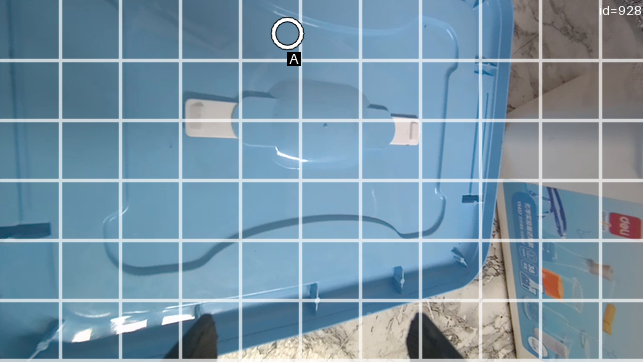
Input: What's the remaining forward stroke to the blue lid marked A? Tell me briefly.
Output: 5.0 inches ahead.
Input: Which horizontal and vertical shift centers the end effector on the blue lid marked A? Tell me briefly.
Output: Move 0.4 inches left and 3.0 inches up.
